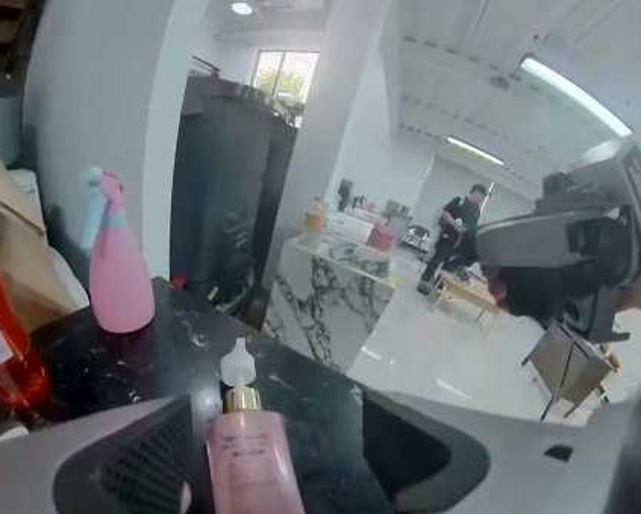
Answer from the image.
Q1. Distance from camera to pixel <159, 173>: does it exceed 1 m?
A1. Nope

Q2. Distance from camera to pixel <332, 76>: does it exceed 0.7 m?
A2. Yep

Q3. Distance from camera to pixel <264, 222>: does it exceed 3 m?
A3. Nope

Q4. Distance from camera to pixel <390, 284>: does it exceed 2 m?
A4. Nope

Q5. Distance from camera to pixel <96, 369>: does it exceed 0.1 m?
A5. Yep

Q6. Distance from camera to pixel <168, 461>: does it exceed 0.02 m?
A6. Yep

